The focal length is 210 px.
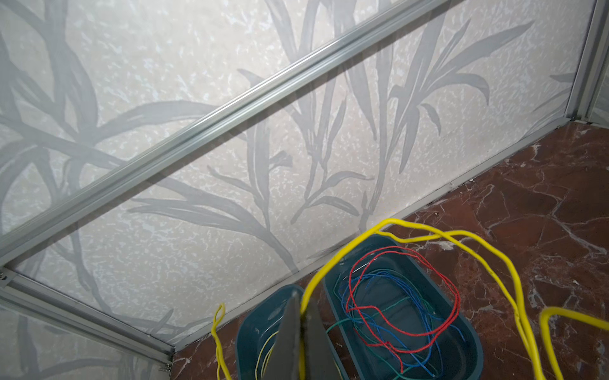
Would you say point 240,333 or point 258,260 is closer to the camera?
point 240,333

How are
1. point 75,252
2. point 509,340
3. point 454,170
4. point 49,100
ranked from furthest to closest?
point 454,170 > point 75,252 > point 509,340 > point 49,100

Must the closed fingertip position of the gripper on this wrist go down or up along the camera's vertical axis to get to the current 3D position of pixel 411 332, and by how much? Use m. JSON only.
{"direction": "down", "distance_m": 0.173}

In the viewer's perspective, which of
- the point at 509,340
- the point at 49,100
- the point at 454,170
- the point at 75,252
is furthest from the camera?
the point at 454,170

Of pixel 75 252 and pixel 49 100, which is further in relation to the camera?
pixel 75 252

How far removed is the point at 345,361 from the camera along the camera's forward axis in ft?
1.21

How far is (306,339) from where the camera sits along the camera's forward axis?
7.1cm

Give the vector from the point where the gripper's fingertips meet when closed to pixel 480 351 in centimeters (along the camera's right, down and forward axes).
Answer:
(22.2, 13.8, 17.1)

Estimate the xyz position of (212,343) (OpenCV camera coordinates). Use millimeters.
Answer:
(-217, 343, 506)

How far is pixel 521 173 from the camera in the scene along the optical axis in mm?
475

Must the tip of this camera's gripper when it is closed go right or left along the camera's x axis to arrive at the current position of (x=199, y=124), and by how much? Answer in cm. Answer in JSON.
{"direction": "left", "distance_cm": 15.0}

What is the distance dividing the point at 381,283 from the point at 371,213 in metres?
0.17

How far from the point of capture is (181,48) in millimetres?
297

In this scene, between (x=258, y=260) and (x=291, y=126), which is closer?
(x=291, y=126)

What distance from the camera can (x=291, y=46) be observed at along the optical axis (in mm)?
331

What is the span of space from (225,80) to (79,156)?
0.800ft

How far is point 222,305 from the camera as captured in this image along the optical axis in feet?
1.79

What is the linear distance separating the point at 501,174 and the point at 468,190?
0.261 ft

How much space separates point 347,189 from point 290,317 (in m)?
0.43

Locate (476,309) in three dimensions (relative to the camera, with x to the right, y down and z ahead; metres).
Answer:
(0.282, 0.183, 0.347)

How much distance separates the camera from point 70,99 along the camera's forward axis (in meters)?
0.29

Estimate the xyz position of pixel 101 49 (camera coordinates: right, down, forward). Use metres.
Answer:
(-0.260, -0.169, 0.275)

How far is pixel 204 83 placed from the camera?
32.3 centimetres

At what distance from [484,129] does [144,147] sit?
719mm

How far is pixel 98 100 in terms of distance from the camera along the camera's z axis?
0.978 ft

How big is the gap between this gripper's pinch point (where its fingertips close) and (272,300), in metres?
0.40

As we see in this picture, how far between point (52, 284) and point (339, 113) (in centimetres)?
61.7
